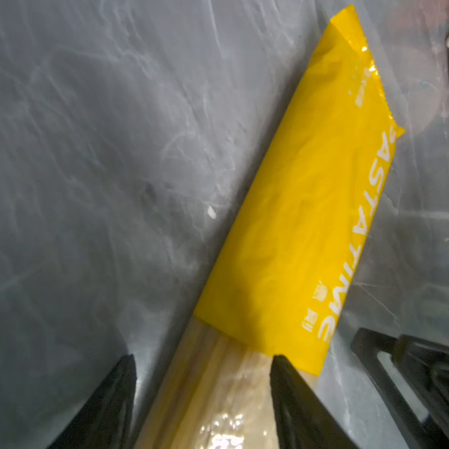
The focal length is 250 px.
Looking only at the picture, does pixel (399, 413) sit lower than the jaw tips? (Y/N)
Y.
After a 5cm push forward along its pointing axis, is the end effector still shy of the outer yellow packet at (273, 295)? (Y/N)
N.
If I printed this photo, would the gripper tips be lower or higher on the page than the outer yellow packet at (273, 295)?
Lower.
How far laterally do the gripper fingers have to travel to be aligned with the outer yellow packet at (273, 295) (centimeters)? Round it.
Right 3cm.
